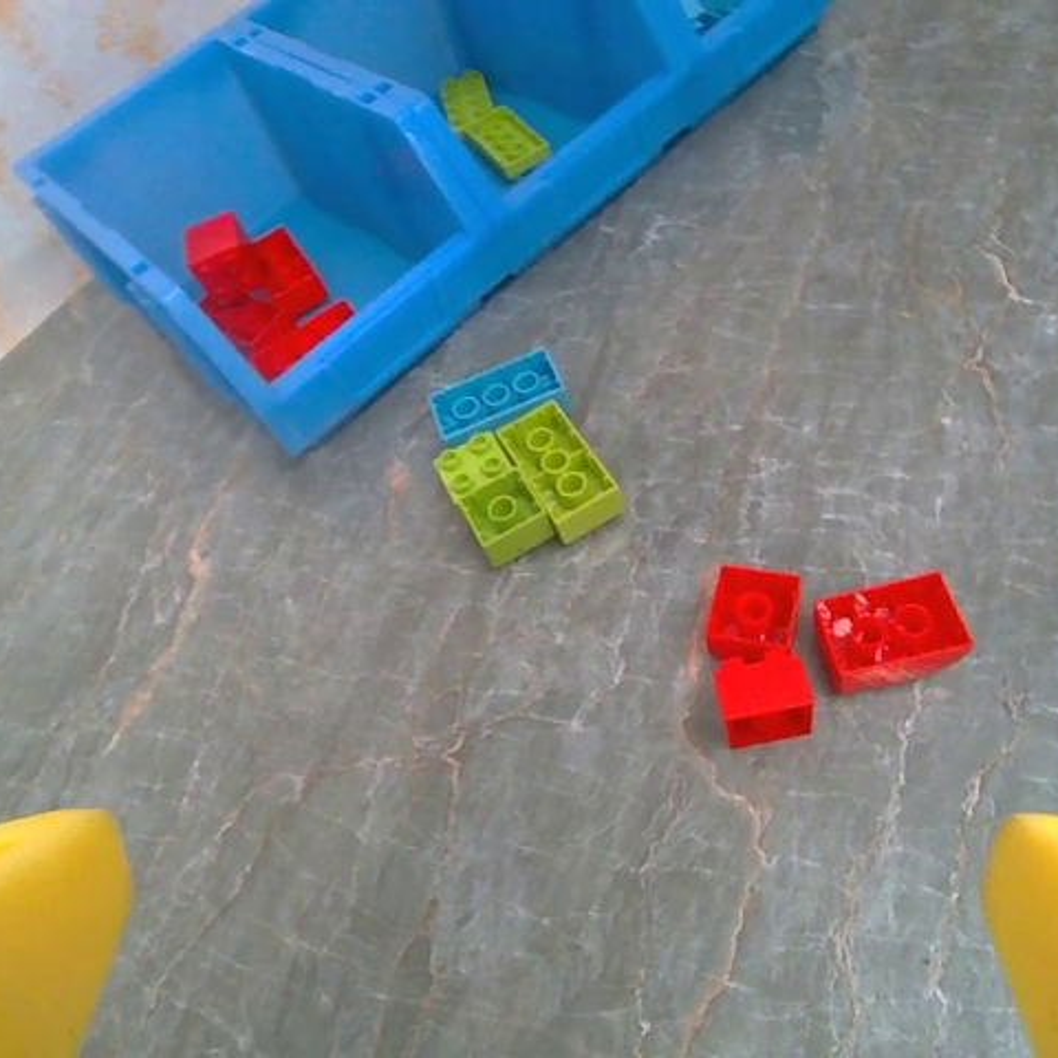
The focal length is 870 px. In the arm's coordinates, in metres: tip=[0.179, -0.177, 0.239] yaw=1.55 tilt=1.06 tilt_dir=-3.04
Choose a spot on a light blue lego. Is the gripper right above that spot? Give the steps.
Light blue lego: at (497, 397)
Where the gripper would land: (714, 1029)
Gap right in the picture ≈ -0.077 m
Gap up in the picture ≈ 0.272 m
Picture right, in the arm's axes = (cos(yaw), sin(yaw)) = (cos(1.55), sin(1.55)) = (0.021, 1.000)
Picture up, in the arm's axes = (-sin(yaw), cos(yaw)) = (-1.000, 0.021)
Move = gap right · picture right + gap up · picture up = -0.077 · (0.021, 1.000) + 0.272 · (-1.000, 0.021) = (-0.274, -0.071) m
New position = tip + move = (0.179, -0.177) + (-0.274, -0.071) = (-0.095, -0.248) m
Distance to move = √((-0.274)² + (-0.071)²) = 0.283 m
Lined up (within 0.02 m)? 0.283 ≥ 0.02, so no
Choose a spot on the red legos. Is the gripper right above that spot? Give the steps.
Red legos: at (838, 640)
Where the gripper would land: (714, 1029)
Gap right in the picture ≈ 0.059 m
Gap up in the picture ≈ 0.123 m
Picture right, in the arm's axes = (cos(yaw), sin(yaw)) = (cos(1.55), sin(1.55)) = (0.021, 1.000)
Picture up, in the arm's axes = (-sin(yaw), cos(yaw)) = (-1.000, 0.021)
Move = gap right · picture right + gap up · picture up = 0.059 · (0.021, 1.000) + 0.123 · (-1.000, 0.021) = (-0.122, 0.062) m
New position = tip + move = (0.179, -0.177) + (-0.122, 0.062) = (0.057, -0.115) m
Distance to move = √((-0.122)² + 0.062²) = 0.137 m
Lined up (within 0.02 m)? 0.137 ≥ 0.02, so no
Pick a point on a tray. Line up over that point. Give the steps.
Tray: at (378, 364)
Where the gripper would land: (714, 1029)
Gap right in the picture ≈ -0.136 m
Gap up in the picture ≈ 0.294 m
Picture right, in the arm's axes = (cos(yaw), sin(yaw)) = (cos(1.55), sin(1.55)) = (0.021, 1.000)
Picture up, in the arm's axes = (-sin(yaw), cos(yaw)) = (-1.000, 0.021)
Move = gap right · picture right + gap up · picture up = -0.136 · (0.021, 1.000) + 0.294 · (-1.000, 0.021) = (-0.297, -0.130) m
New position = tip + move = (0.179, -0.177) + (-0.297, -0.130) = (-0.118, -0.307) m
Distance to move = √((-0.297)² + (-0.130)²) = 0.324 m
Already lined up (within 0.02 m)? 0.324 ≥ 0.02, so no
